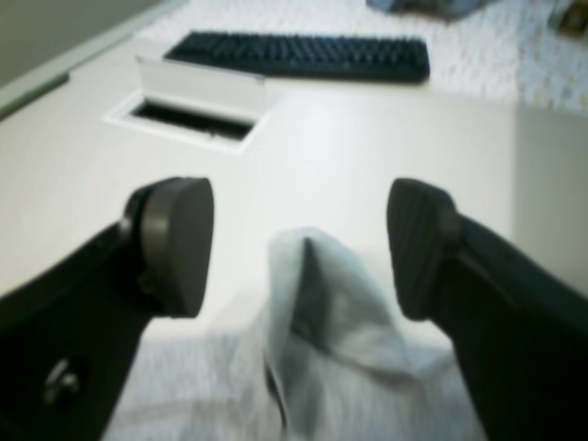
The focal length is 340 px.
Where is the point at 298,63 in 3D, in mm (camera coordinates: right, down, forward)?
(7, -245, 524)

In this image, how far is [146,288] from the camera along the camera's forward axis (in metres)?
0.08

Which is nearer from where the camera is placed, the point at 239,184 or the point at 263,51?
the point at 239,184

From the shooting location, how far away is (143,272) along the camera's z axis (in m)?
0.08

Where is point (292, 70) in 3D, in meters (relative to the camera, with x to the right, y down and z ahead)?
(-0.002, -0.231, 0.519)

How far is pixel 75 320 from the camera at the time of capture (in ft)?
0.20

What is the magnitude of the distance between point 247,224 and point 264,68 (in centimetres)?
29.1

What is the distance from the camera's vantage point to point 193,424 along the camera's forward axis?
0.806 feet

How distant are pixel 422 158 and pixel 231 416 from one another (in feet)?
1.14

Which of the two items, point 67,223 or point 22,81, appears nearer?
point 67,223

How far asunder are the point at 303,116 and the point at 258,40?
0.20 m

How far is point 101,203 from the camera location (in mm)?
380

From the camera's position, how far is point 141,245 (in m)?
0.08

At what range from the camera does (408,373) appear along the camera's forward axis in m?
0.25

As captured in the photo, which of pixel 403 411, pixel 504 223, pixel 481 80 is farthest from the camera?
pixel 481 80

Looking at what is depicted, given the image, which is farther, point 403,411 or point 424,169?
point 424,169

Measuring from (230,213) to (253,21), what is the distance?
0.48 meters

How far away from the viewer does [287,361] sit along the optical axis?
259 millimetres

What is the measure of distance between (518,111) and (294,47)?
35.4 cm

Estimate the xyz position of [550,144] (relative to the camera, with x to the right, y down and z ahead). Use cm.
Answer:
(33.4, -9.9, 43.0)

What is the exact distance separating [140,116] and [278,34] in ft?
0.91

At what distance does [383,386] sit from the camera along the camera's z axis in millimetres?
252

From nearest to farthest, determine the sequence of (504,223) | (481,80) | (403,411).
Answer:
(403,411), (504,223), (481,80)
